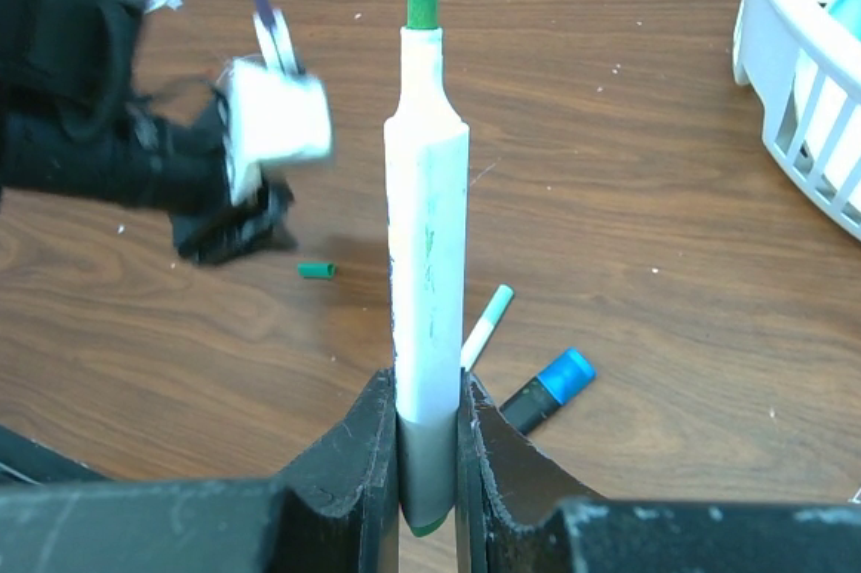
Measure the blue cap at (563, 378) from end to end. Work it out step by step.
Actual size ≈ 3.2 cm
Edges: (549, 391), (585, 360)
Apparent size = √((585 - 549)² + (391 - 360)²) = 48 px
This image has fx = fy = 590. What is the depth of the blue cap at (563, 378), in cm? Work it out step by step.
Distance = focal length × actual size / apparent size = 590 × 3.2 / 48 = 39.3 cm
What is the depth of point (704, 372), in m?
0.39
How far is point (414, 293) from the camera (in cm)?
9.7
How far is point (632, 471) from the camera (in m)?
0.38
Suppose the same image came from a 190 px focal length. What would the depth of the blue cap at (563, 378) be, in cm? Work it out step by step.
Distance = focal length × actual size / apparent size = 190 × 3.2 / 48 = 12.7 cm
